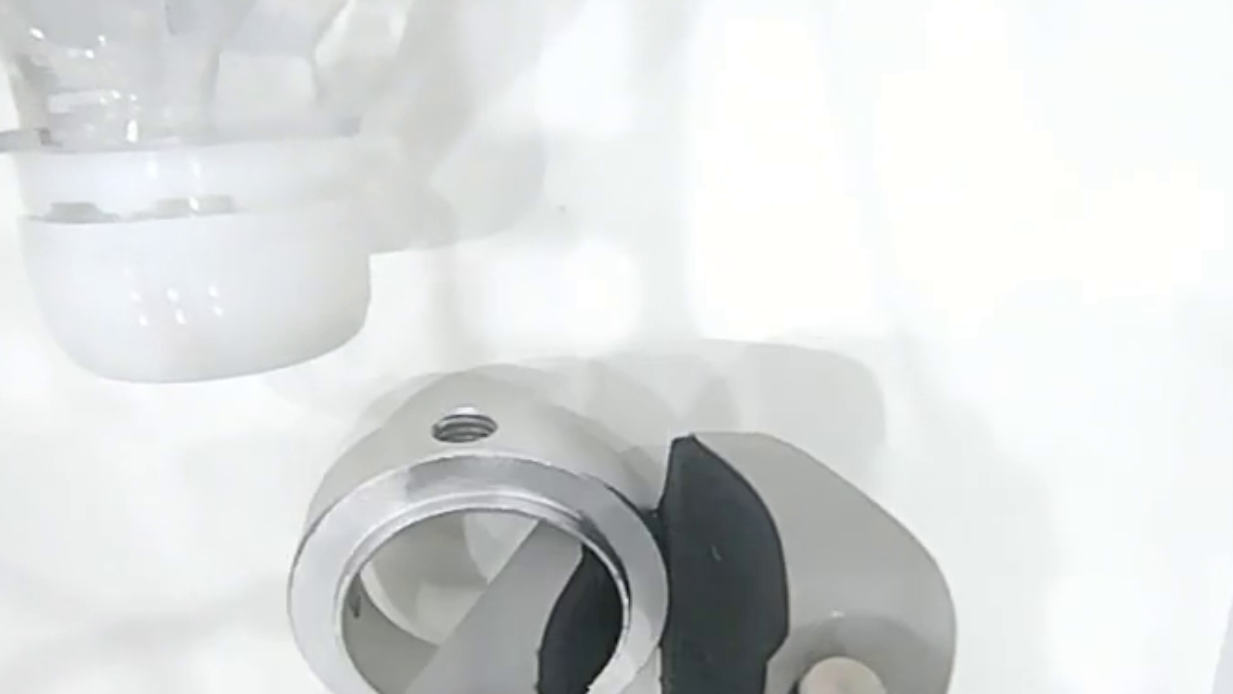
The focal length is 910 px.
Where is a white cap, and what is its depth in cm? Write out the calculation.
Pixel: (170, 263)
Edge pixels: (178, 380), (179, 146)
Apparent span = √((179 - 178)² + (380 - 146)²) = 234 px
Actual span ≈ 1.9 cm
Distance = focal length · actual span / apparent span = 910 · 1.9 / 234 = 7.4 cm
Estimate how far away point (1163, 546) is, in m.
0.126
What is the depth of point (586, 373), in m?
0.118
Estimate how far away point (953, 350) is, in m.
0.114
